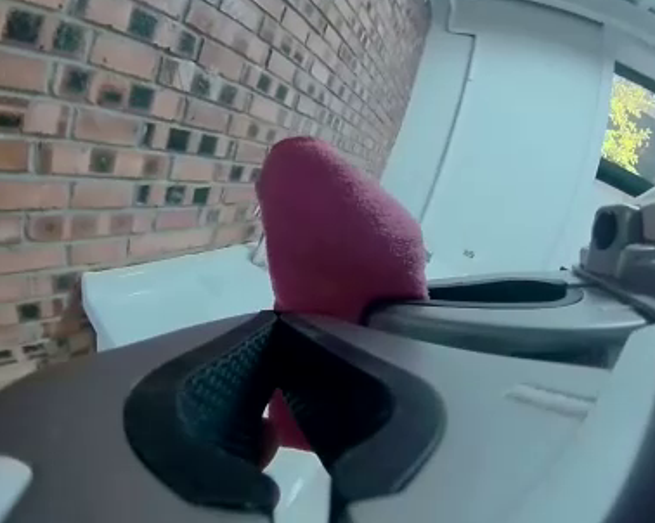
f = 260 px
Taking depth into account, what's the distance between the point at (x=380, y=38) and the point at (x=208, y=312)? (Unit: millimetres) Digits only.
1218
Estimate, in the real 3D scene, the distance from the point at (x=466, y=51) to the point at (x=220, y=348). (Unit: millimetres) Digits only.
2218
Seen from the camera, which is farther off, the point at (x=466, y=51) or the point at (x=248, y=148)?
point at (x=466, y=51)
Quick one: the point at (x=326, y=40) or the point at (x=220, y=348), which is farther out from the camera?
point at (x=326, y=40)
